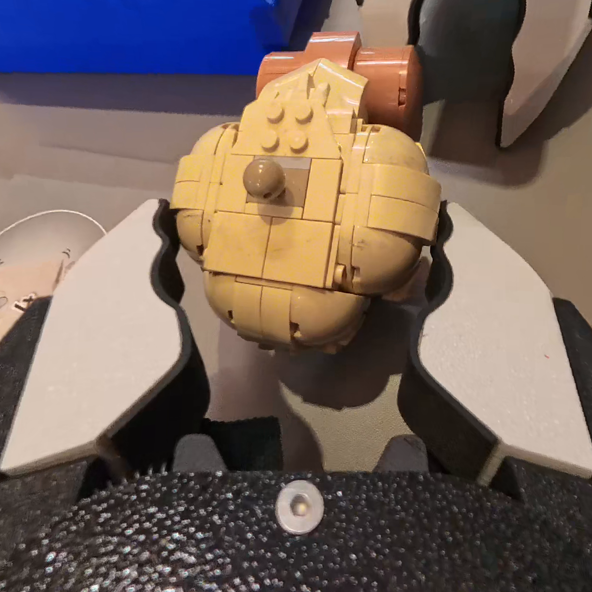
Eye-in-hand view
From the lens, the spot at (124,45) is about 8.7 inches away.
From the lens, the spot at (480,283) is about 3.5 inches away.
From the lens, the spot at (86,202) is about 9.0 inches away.
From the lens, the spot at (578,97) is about 6.7 inches away.
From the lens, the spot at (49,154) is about 9.8 inches away.
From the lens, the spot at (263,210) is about 4.0 inches away.
